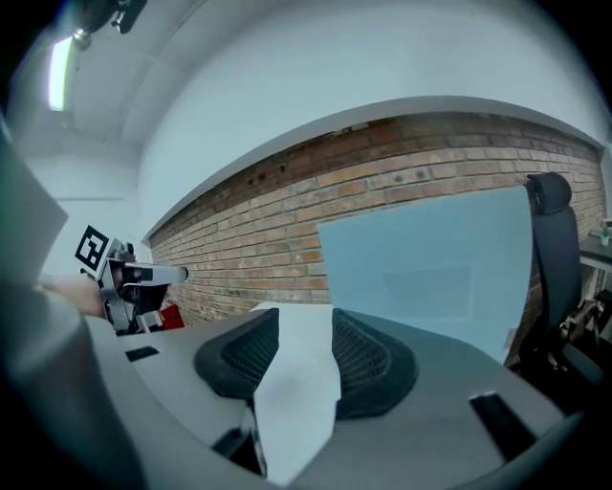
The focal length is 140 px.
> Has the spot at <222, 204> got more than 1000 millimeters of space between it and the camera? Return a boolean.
False
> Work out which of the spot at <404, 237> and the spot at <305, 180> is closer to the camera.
The spot at <404, 237>
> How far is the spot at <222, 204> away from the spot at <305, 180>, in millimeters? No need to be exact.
About 539 millimeters
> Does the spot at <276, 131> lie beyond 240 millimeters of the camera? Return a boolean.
True
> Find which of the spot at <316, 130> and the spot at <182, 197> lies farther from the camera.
The spot at <182, 197>
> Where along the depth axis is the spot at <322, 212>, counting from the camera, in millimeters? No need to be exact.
About 564 millimeters
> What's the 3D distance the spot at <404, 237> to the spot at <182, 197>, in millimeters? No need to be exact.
About 1109 millimeters
